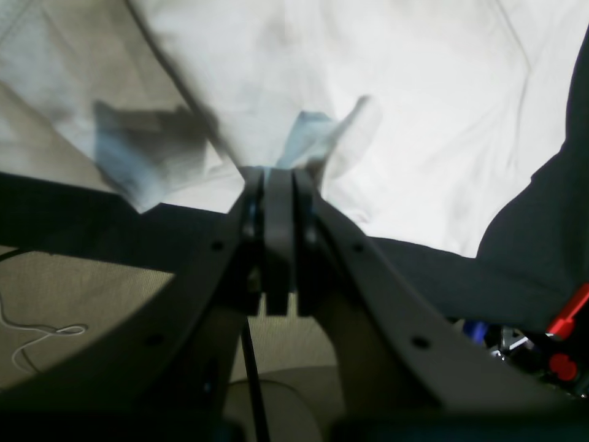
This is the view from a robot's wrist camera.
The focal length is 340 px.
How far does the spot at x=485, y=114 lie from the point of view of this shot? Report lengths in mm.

177 millimetres.

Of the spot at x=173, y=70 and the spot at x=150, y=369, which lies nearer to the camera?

The spot at x=150, y=369.

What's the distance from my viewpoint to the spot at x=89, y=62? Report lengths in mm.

114 millimetres.

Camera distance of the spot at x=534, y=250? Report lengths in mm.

246 millimetres.

